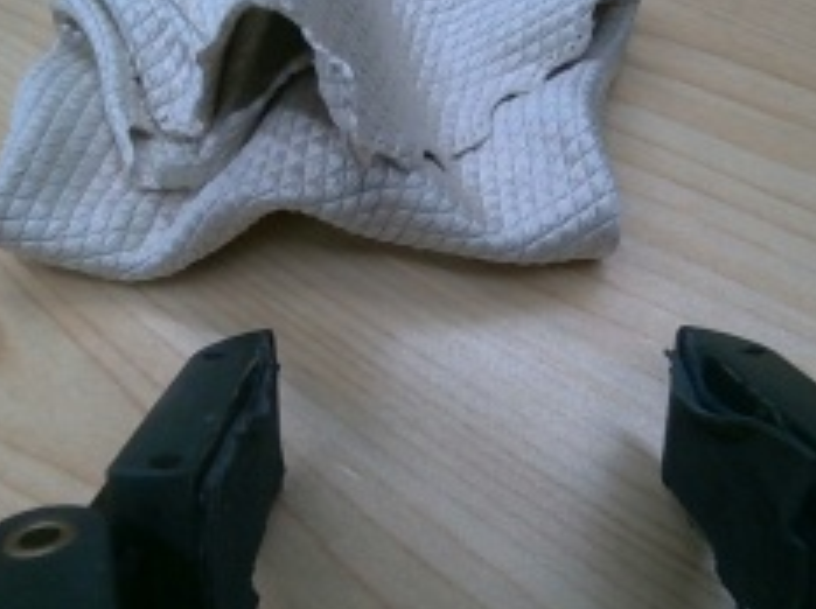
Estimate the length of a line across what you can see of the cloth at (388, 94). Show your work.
True span ≈ 9.7 cm
Edge pixels: (19, 94), (604, 94)
Apparent span = 604 − 19 = 585 px
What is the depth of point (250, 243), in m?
0.129
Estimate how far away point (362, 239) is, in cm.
12.9
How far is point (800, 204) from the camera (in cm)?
13.3
